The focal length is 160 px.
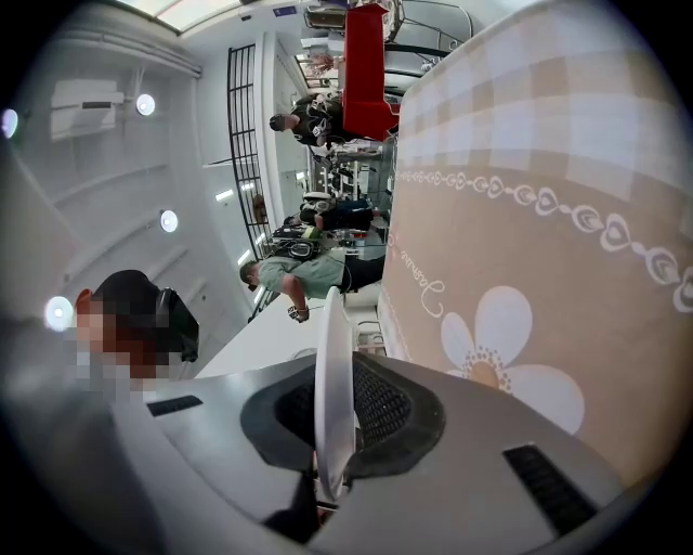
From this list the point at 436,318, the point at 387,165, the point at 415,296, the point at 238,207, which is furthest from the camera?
the point at 238,207

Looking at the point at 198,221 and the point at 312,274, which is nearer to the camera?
the point at 312,274

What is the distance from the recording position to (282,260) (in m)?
1.185

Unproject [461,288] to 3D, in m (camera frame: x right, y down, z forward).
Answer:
(0.128, 0.018, 0.163)

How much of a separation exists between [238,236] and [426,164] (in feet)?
25.496

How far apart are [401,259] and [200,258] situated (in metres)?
7.057

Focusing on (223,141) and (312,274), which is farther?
(223,141)

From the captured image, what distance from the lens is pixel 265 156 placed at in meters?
3.319

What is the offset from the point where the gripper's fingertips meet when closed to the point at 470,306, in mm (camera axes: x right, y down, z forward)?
(136, -18, 42)

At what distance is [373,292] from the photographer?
2.821 meters

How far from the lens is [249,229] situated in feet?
15.180

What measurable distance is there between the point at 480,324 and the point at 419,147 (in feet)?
0.885

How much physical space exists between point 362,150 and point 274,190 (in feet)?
8.204

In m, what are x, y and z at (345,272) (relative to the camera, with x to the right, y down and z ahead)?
(-0.019, -0.004, 1.231)

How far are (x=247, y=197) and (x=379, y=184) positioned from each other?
3.887 meters

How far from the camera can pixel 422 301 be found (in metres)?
0.254

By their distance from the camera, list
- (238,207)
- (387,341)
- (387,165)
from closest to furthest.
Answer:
(387,341), (387,165), (238,207)

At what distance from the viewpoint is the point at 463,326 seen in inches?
6.15

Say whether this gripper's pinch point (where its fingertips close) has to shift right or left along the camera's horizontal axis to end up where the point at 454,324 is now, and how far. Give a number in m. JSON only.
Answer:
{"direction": "right", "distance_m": 0.135}

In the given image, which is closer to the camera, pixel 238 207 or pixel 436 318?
pixel 436 318

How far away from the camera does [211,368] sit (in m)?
2.018

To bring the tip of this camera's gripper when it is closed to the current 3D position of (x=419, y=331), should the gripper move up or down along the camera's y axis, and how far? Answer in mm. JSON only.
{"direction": "down", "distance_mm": 48}

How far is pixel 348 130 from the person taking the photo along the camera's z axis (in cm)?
115.8

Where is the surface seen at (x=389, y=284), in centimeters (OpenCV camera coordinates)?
(11.1, 3.1, 43.7)

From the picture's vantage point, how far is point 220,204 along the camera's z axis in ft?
16.343

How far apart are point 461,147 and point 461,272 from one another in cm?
14.0

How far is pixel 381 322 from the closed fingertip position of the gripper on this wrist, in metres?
0.438
